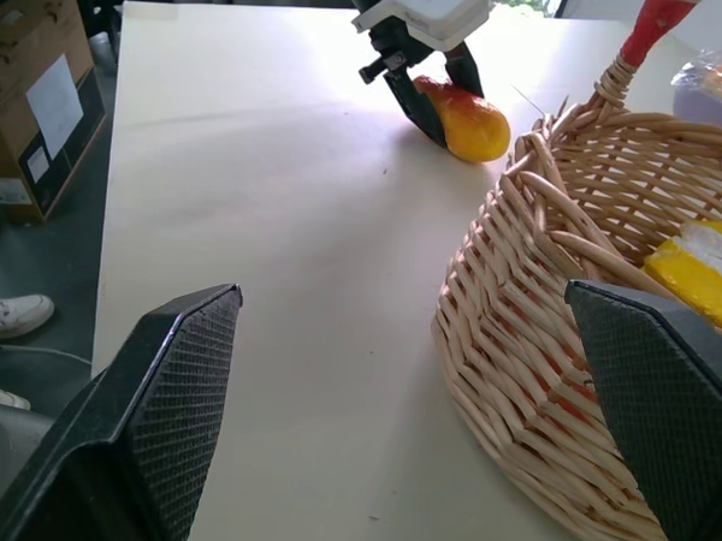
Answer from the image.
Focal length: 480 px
Q1. Camera-to-spot at 160,429 range (centimetres)?
A1. 6.3

Q2. In this picture, how far from the camera is the spot at 420,113 (centimetres)?
A2. 37.2

Q3. Give me the direct distance from the spot at 367,470 to the spot at 313,321. (Unit: centimetres)
A3. 8.3

